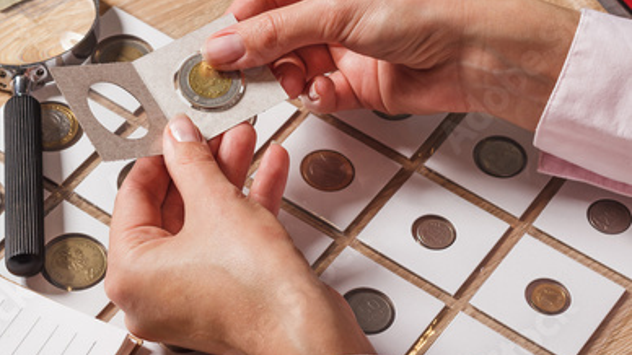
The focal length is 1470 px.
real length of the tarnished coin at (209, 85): 0.028 m
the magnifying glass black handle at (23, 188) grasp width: 0.016 m
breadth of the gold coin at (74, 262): 0.025 m
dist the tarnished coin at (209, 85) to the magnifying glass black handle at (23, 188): 0.090 m
